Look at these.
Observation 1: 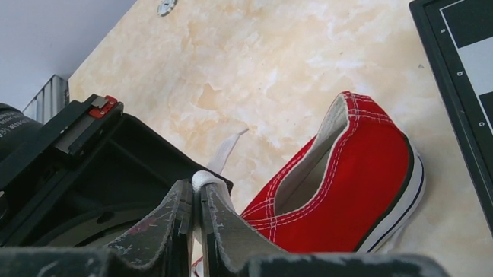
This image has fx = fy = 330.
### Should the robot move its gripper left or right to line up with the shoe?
right

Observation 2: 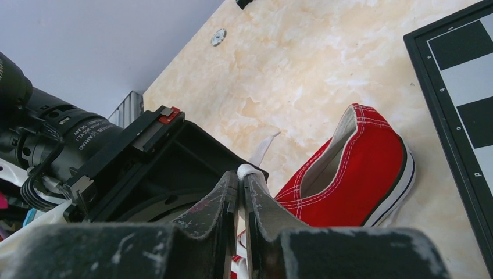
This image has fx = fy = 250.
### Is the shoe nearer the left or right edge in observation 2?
right

